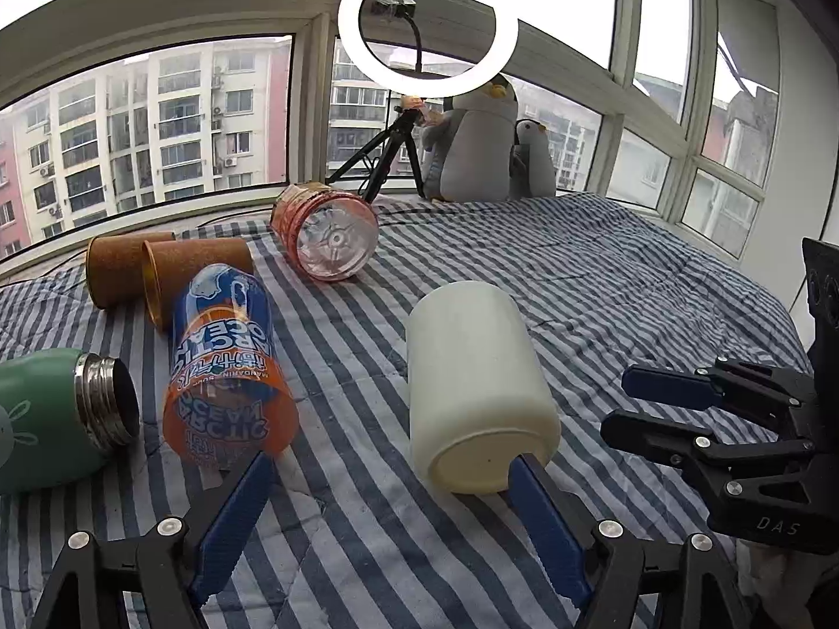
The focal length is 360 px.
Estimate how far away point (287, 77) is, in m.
0.45
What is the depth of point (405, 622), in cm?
11.7
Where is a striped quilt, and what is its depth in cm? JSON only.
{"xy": [374, 591], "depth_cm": 12.9}
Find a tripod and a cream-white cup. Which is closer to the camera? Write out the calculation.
Tripod: pixel (396, 135), depth ~ 48.3 cm
Cream-white cup: pixel (480, 400), depth ~ 13.6 cm
Comparison: 13.6 < 48.3
Closer to the camera: cream-white cup
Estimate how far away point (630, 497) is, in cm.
16.9
